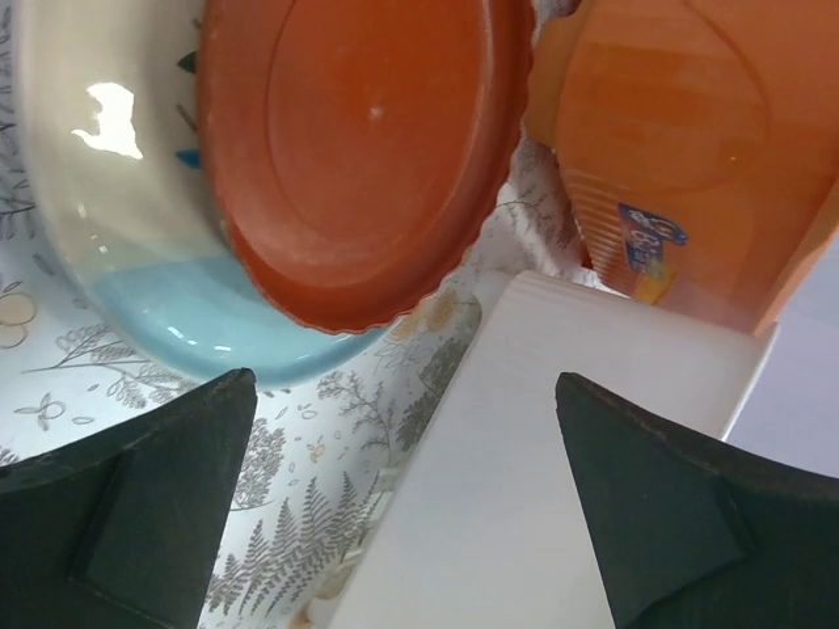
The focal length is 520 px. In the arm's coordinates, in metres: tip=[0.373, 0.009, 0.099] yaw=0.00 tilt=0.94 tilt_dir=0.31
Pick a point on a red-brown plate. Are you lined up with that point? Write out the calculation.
Red-brown plate: at (359, 118)
Going straight down, the gripper lands at: (273, 310)
Offset right in the image ≈ 0.063 m
Offset up in the image ≈ 0.049 m
Image right, in the arm's axes = (cos(yaw), sin(yaw)) = (cos(0.00), sin(0.00)) = (1.000, 0.000)
Image up, in the arm's axes = (-sin(yaw), cos(yaw)) = (0.000, 1.000)
Move = offset right * image right + offset up * image up = 0.063 * (1.000, 0.000) + 0.049 * (0.000, 1.000) = (0.063, 0.049) m
New position = tip + move = (0.373, 0.009) + (0.063, 0.049) = (0.436, 0.058) m
Length of the move = sqrt(0.063^2 + 0.049^2) = 0.080 m
Lined up (within 0.02 m)? 0.080 >= 0.02, so no
